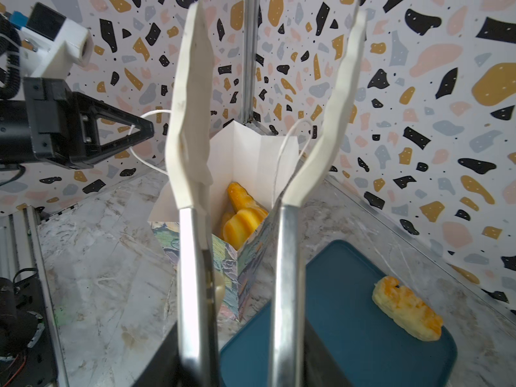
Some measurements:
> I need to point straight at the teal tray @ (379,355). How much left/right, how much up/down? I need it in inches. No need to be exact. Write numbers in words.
right: ten inches, down: thirteen inches
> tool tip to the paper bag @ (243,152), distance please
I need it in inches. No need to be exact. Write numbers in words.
twelve inches
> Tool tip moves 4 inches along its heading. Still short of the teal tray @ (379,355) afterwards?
yes
